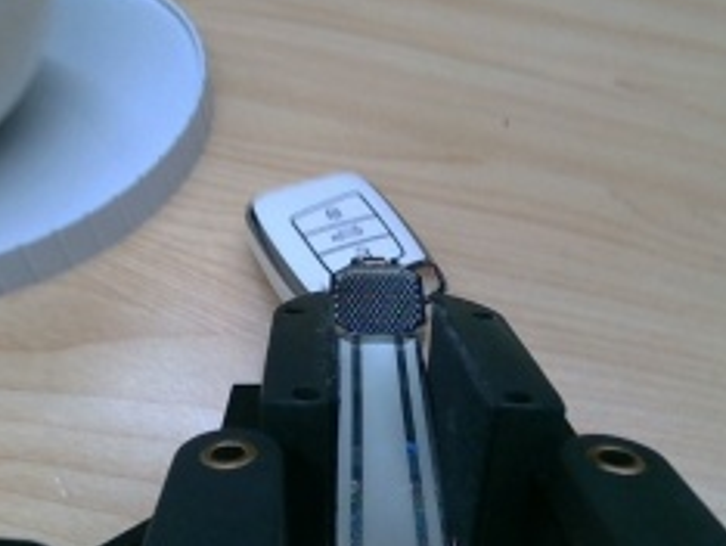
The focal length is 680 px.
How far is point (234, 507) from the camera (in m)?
0.064
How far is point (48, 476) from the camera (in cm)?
16.2
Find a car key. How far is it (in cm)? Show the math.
Location: (339, 237)
Edge pixels: (259, 250), (394, 214)
Span in the image = √((394 − 259)² + (250 − 214)²) = 140 px
Actual span ≈ 3.9 cm
Distance = focal length × actual span / span in the image = 680 × 3.9 / 140 = 18.9 cm
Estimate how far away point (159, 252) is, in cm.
20.2
